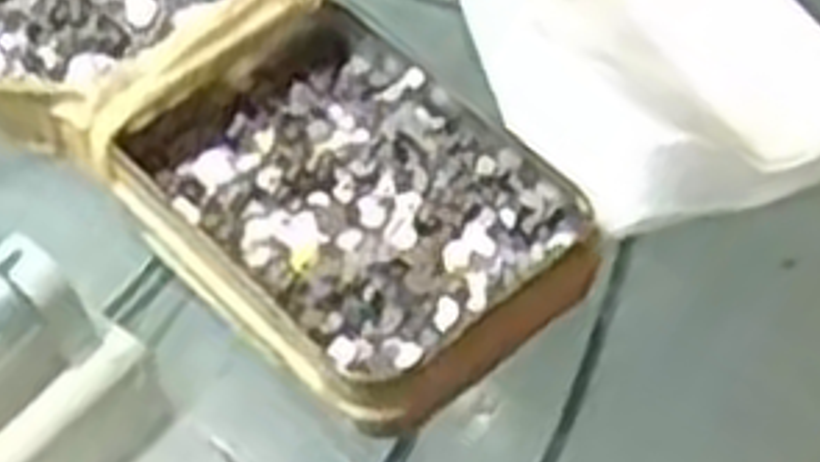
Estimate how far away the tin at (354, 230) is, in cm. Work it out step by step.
Edge pixels: (180, 65), (513, 355)
True size ≈ 8.6 cm
Apparent size = √((513 - 180)² + (355 - 65)²) = 442 px
Focal length ≈ 1900 px
Depth = focal length × true size / apparent size = 1900 × 8.6 / 442 = 37.0 cm
